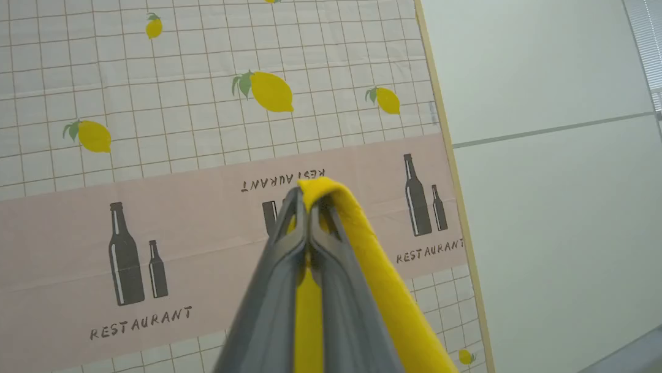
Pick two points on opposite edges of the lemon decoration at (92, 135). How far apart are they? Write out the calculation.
Physical size ≈ 7.7 cm
Edges: (69, 124), (110, 144)
Size in the image = √((110 − 69)² + (144 − 124)²) = 46 px
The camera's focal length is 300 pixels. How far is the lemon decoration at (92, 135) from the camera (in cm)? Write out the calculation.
Depth = focal length × physical size ÷ size in the image = 300 × 7.7 ÷ 46 = 50.2 cm
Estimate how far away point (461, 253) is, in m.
0.668
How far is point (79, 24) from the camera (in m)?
0.530
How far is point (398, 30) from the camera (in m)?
0.692
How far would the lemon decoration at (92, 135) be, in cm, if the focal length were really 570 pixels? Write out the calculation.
Depth = focal length × physical size ÷ size in the image = 570 × 7.7 ÷ 46 = 95.4 cm
